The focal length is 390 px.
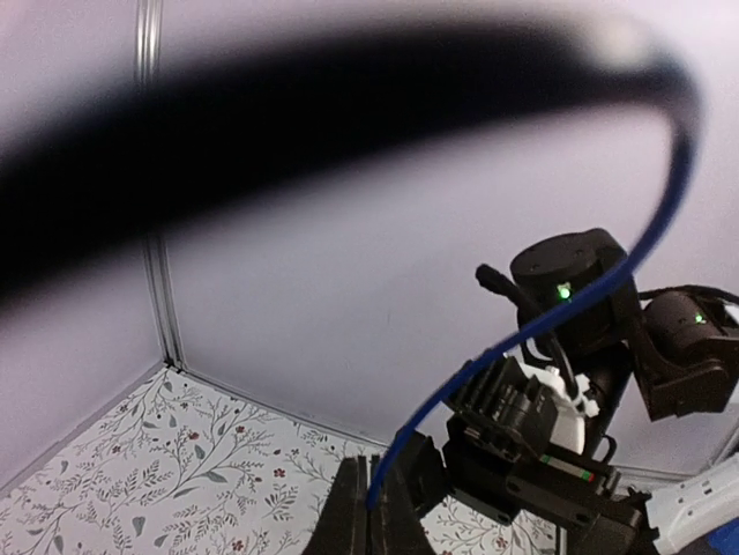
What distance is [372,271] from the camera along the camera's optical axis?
516 mm

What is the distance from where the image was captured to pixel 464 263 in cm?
47.1

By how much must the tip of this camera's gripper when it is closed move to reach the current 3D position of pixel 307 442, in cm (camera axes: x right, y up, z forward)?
(-8.8, -20.2, 45.5)

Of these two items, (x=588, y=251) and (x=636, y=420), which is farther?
(x=636, y=420)

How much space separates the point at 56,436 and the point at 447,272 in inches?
25.51

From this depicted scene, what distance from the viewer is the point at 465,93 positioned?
0.40 meters

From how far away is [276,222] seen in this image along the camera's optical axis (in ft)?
1.76

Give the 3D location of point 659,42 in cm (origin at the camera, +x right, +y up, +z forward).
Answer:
(32.6, 25.5, 30.1)

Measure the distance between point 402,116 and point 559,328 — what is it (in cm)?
31.8

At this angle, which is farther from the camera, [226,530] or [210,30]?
[210,30]

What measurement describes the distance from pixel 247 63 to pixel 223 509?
0.59 metres

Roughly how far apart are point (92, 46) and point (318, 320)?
1.760ft

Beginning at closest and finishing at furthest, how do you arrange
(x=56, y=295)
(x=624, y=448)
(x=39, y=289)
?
(x=39, y=289)
(x=56, y=295)
(x=624, y=448)

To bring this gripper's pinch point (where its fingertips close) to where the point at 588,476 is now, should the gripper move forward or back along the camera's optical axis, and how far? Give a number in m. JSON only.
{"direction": "forward", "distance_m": 0.056}

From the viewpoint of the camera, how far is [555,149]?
388 millimetres

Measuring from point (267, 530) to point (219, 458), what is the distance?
0.451 feet

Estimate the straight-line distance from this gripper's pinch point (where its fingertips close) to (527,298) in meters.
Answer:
0.15

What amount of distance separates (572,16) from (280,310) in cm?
55.7

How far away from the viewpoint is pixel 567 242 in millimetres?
226

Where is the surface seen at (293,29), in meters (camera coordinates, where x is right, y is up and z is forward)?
(-0.092, 0.308, 0.430)

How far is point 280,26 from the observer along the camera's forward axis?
0.43 metres

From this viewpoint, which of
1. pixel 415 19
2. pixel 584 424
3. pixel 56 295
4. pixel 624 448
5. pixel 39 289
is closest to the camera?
pixel 584 424

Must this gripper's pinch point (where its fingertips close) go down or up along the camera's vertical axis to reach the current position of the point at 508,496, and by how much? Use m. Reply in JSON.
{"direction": "down", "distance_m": 0.074}

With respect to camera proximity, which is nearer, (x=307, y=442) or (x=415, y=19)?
(x=415, y=19)

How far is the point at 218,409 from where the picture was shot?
0.59 meters

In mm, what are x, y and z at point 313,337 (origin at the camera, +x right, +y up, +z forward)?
(-80, -98, 588)

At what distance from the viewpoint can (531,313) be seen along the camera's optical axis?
0.21m
